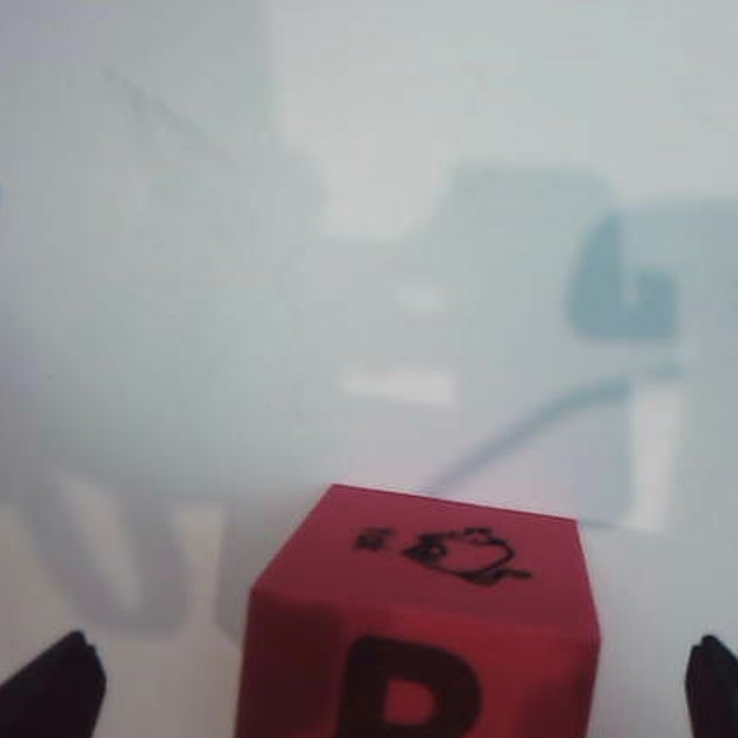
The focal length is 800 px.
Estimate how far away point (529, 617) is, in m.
0.11
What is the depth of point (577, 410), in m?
0.15
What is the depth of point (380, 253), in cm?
15.2
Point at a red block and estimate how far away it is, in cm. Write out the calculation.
Location: (417, 640)
Opposite edges: (245, 627), (599, 663)
Apparent size = sqrt((599 - 245)^2 + (663 - 627)^2) = 356 px
Physical size ≈ 4.7 cm
Distance from the camera = focal length * physical size / apparent size = 800 * 4.7 / 356 = 10.6 cm
